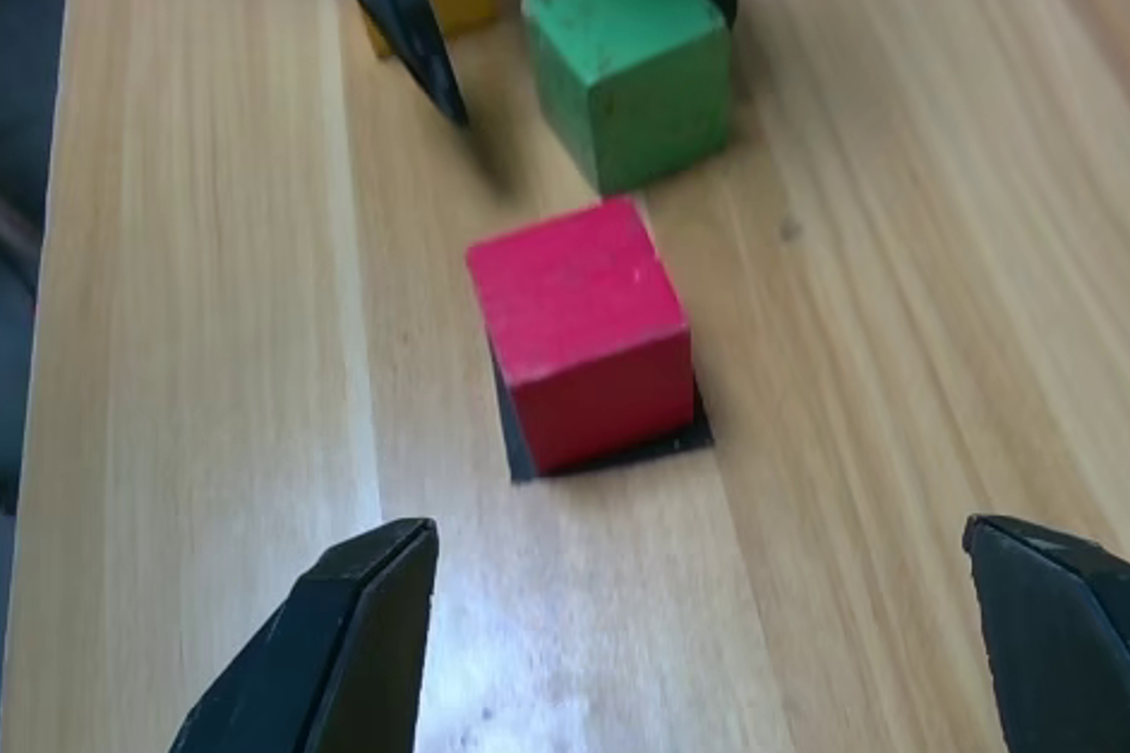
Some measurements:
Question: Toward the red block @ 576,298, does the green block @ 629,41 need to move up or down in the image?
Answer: Down

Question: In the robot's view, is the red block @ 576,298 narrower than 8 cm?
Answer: Yes

